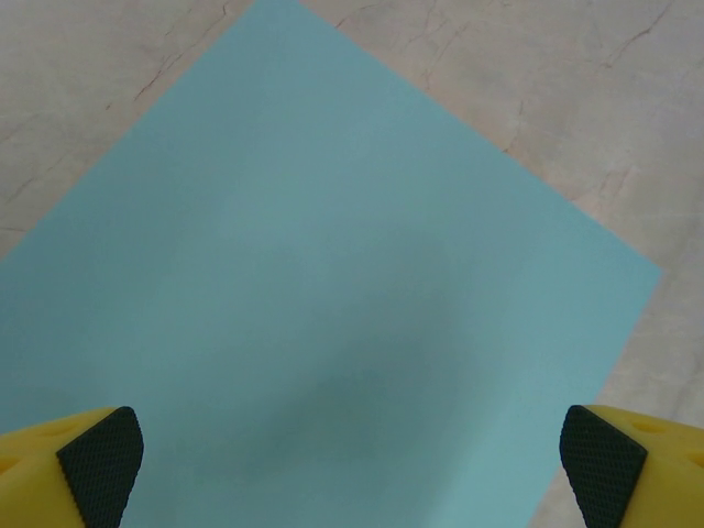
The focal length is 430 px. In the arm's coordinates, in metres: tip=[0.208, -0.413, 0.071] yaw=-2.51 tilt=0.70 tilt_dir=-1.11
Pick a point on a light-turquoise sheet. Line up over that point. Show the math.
Light-turquoise sheet: at (350, 318)
Where the gripper would land: (327, 408)
Gap right in the image ~ 0.008 m
Gap up in the image ~ 0.029 m
Image right, in the arm's axes = (cos(yaw), sin(yaw)) = (cos(-2.51), sin(-2.51)) = (-0.807, -0.590)
Image up, in the arm's axes = (-sin(yaw), cos(yaw)) = (0.590, -0.807)
Move = gap right * image right + gap up * image up = 0.008 * (-0.807, -0.590) + 0.029 * (0.590, -0.807) = (0.011, -0.028) m
Target = tip + move = (0.208, -0.413) + (0.011, -0.028) = (0.219, -0.441) m
Distance to move = sqrt(0.011**2 + (-0.028)**2) = 0.030 m
Already lined up (within 0.02 m)? 0.030 >= 0.02, so no
